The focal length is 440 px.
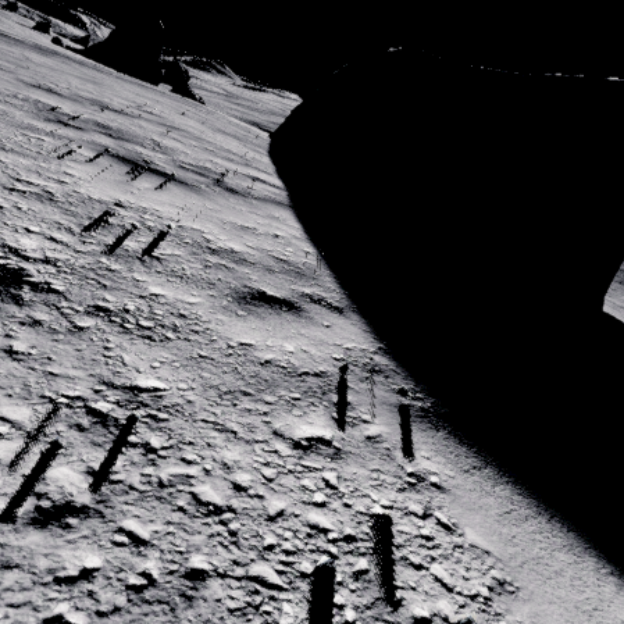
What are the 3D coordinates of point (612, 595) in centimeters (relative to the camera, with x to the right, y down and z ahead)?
(91, 85, 131)

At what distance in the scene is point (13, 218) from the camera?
2274mm

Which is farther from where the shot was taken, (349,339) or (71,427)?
(349,339)

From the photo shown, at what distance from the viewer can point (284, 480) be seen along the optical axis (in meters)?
1.30

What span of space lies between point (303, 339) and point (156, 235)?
1246mm

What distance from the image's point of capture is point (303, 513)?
3.95ft

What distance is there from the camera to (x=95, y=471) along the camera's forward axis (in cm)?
111

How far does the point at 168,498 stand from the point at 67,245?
1592 mm

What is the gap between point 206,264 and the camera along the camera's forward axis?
104 inches

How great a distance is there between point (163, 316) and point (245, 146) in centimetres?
877

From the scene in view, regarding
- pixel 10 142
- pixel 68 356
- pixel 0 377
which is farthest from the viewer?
pixel 10 142

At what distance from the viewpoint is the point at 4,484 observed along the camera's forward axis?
3.29 ft

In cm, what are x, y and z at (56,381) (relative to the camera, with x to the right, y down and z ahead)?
(-75, 20, 136)

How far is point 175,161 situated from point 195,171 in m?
0.31

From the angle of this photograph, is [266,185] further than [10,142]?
Yes

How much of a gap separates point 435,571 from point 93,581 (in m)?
0.81

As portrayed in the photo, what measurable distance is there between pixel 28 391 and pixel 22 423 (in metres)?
0.14

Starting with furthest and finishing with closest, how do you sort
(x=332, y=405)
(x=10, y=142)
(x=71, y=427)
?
(x=10, y=142)
(x=332, y=405)
(x=71, y=427)

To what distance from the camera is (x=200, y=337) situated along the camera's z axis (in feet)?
6.15

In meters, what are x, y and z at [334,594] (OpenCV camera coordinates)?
(0.05, 0.64, 1.02)

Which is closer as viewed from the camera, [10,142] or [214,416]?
[214,416]

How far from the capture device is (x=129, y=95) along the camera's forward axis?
1039 cm

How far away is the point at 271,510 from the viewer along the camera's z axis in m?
1.18
